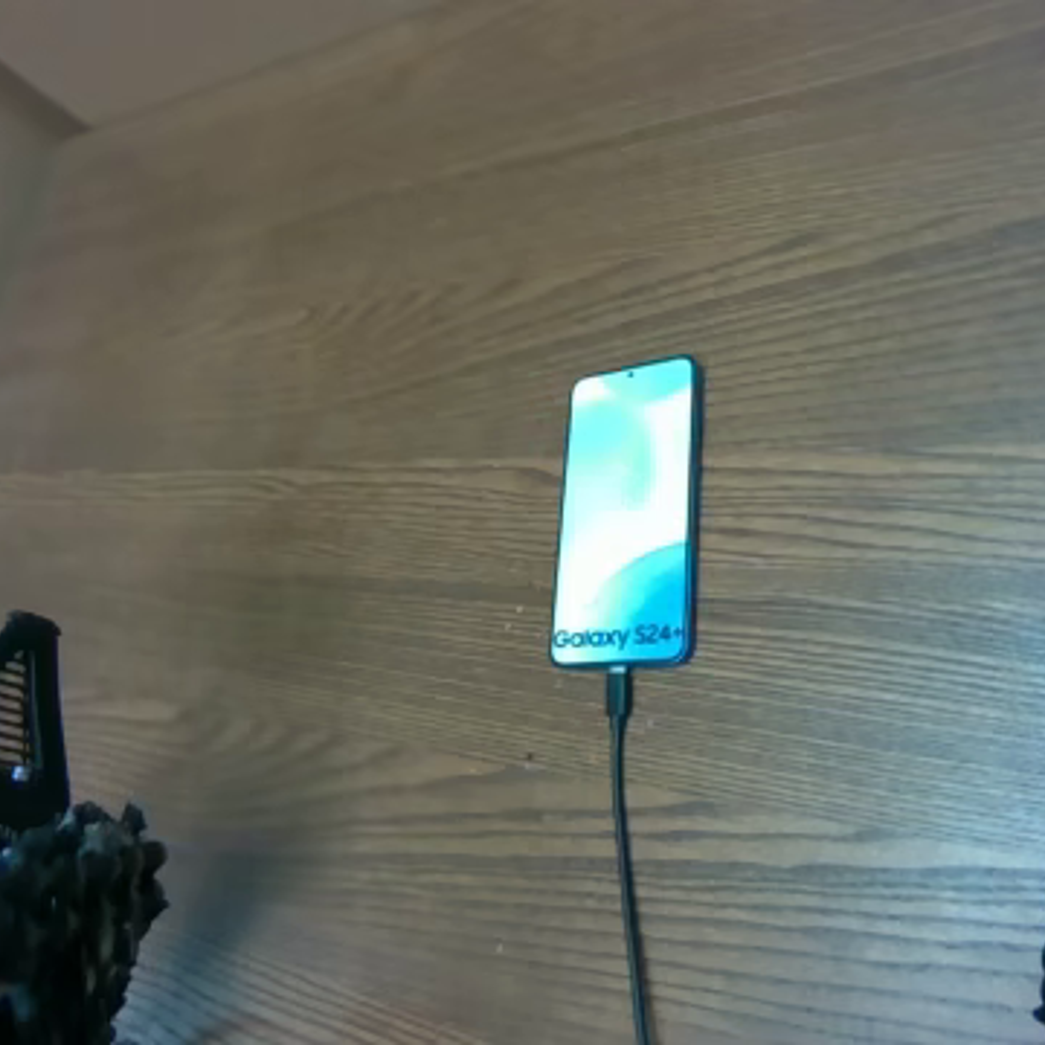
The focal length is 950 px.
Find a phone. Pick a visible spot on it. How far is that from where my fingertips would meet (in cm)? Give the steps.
Where the fingertips would meet: pixel (611, 864), depth ≈ 9.5 cm
Phone: pixel (631, 448), depth ≈ 48.3 cm
Forward = object depth − fingertip depth = 48.3 − 9.5 = 38.8 cm
Right of the fingertips ≈ 1.0 cm
Down from the fingertips ≈ -7.1 cm
Straight-line distance = √(forward² + right² + down²) = √(38.8² + 1.0² + (-7.1)²) = 39.5 cm
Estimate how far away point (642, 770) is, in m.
0.432
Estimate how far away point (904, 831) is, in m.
0.369
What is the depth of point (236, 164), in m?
0.787
